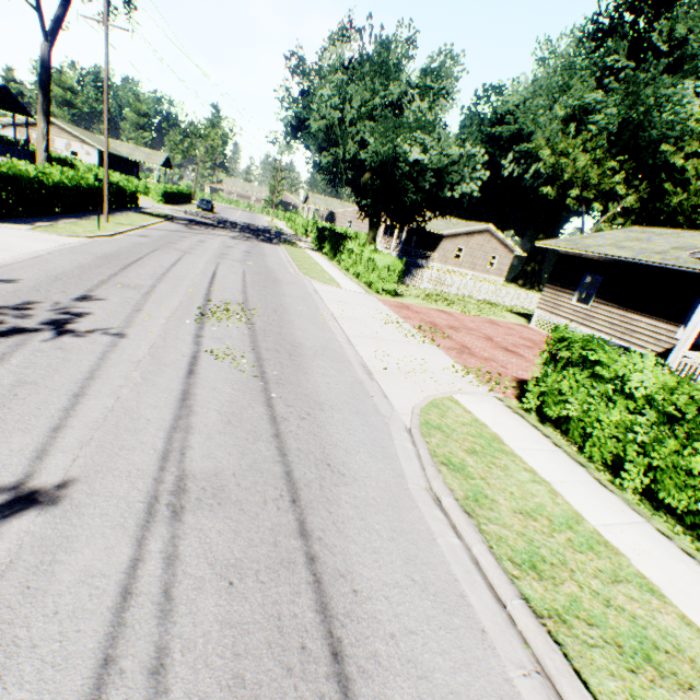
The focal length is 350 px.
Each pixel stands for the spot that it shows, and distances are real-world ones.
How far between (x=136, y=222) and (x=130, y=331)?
18623mm

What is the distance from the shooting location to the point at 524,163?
1837 inches

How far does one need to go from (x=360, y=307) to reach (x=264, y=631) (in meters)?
12.1

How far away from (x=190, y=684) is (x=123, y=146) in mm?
75635

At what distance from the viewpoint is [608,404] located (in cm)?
646

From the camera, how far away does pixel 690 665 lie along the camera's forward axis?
10.7 ft

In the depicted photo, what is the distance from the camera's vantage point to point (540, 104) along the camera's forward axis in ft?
143

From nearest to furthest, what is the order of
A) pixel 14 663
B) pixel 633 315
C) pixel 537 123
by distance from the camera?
pixel 14 663
pixel 633 315
pixel 537 123

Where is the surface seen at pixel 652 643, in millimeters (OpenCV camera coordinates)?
(2928, 2843, 3389)

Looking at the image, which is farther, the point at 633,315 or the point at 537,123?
the point at 537,123

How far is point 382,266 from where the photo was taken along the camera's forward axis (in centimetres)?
1773

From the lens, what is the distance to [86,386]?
5.23 metres

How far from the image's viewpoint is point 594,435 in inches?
260

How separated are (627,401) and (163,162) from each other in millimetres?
71086

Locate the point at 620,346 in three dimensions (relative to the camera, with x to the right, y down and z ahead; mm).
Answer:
(12103, -171, 15648)

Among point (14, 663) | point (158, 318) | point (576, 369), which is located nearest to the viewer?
point (14, 663)

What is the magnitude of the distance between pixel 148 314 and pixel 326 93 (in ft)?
56.6

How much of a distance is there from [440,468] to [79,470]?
456cm

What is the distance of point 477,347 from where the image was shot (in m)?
13.1

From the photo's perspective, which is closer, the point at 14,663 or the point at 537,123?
the point at 14,663

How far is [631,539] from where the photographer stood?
4758 millimetres

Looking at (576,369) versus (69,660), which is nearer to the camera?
(69,660)

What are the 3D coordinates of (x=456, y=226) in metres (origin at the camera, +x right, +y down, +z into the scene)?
(12.81, -14.78, 42.03)
